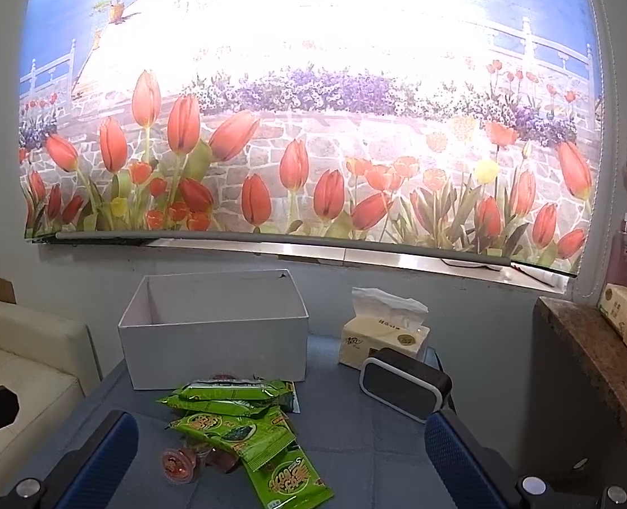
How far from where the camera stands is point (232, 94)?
62.3cm

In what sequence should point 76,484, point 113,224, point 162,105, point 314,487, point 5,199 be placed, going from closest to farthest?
1. point 76,484
2. point 314,487
3. point 162,105
4. point 113,224
5. point 5,199

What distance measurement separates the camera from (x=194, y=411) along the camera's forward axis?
0.396m

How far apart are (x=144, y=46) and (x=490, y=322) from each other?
3.249ft

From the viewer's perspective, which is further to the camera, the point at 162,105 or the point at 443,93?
the point at 162,105

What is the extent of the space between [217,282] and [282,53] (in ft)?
1.551

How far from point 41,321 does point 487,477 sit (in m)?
1.208

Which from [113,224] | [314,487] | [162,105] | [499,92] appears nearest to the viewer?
[314,487]

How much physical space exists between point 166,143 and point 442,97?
560 millimetres

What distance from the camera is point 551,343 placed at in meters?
0.701

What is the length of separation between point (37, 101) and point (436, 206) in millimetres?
1016

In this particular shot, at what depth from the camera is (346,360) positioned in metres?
0.579

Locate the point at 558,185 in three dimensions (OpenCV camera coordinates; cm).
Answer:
(51.5, -16.8, 58.5)

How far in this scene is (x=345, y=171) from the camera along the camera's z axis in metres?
0.643

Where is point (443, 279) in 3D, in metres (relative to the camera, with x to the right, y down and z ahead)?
(0.279, 0.046, 0.709)

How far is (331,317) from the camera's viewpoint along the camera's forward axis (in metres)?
0.762

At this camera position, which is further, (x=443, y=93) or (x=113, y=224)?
(x=113, y=224)

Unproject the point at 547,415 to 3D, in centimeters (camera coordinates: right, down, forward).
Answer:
(70.0, 42.1, 75.6)

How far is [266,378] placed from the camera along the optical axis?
20.37 inches

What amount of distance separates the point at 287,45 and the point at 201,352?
57.7 centimetres

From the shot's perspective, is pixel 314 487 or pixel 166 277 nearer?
pixel 314 487

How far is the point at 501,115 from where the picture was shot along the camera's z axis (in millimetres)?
567

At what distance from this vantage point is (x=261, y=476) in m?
0.328
